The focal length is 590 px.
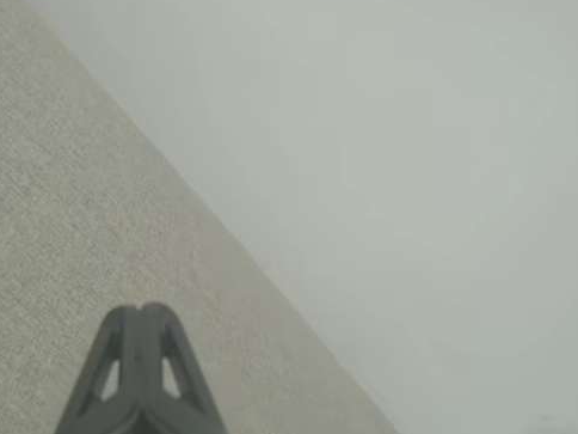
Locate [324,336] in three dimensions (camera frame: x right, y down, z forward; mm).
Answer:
(46, 156, 778)

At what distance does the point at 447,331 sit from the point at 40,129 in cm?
61.5

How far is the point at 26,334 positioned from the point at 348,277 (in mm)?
554

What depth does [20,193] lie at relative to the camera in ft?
0.83

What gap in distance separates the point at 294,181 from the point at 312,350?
10.08 inches

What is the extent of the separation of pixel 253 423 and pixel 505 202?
0.47 m

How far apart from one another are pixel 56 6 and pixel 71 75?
0.25 meters

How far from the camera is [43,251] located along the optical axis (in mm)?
245

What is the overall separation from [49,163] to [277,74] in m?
0.36

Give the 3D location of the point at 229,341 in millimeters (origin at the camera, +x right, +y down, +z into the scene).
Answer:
(-35, 74, 348)

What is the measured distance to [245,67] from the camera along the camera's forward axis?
1.999 feet

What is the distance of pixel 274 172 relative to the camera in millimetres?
664

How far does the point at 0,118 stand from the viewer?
271 millimetres

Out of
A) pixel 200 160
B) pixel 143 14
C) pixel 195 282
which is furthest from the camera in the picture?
pixel 200 160

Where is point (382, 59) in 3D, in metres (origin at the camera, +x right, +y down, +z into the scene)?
(0.087, -0.152, 0.614)

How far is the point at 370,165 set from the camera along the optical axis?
66.6 centimetres

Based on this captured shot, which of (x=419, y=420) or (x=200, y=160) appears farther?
(x=419, y=420)

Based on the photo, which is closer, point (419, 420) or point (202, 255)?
point (202, 255)

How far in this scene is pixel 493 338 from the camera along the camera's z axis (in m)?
0.79

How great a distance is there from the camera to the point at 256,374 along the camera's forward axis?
1.155ft

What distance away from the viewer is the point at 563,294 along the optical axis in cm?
75.9

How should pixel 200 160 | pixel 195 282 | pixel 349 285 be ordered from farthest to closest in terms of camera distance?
pixel 349 285
pixel 200 160
pixel 195 282
